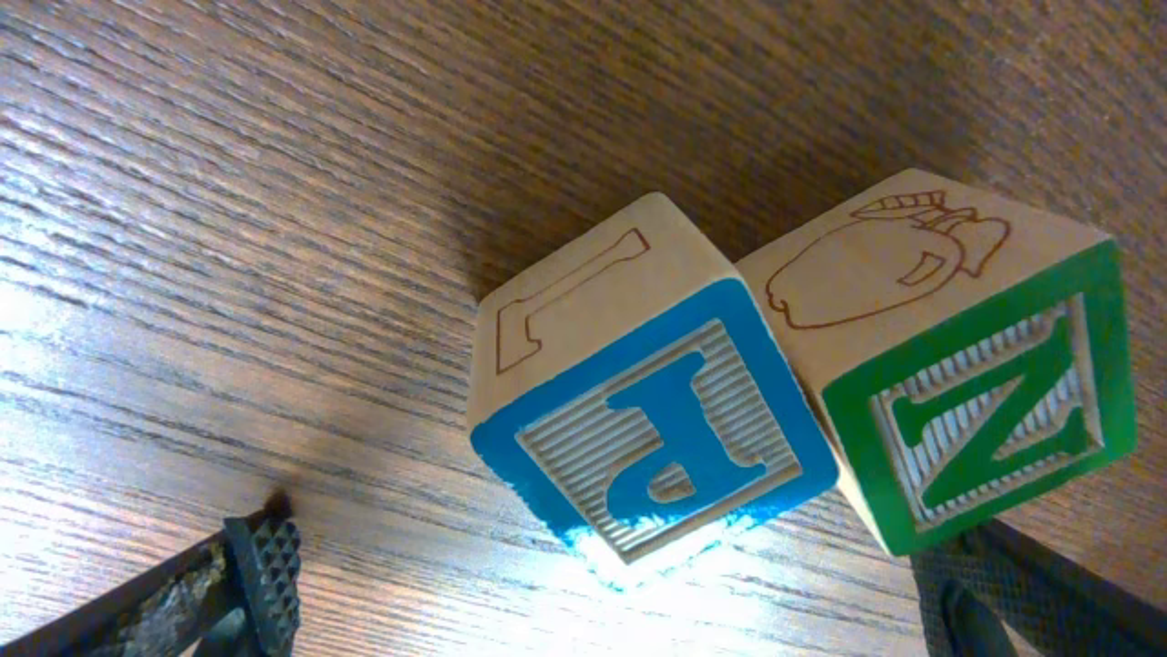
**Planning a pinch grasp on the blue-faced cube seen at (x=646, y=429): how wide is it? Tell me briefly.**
I'd put it at 1.2 inches.

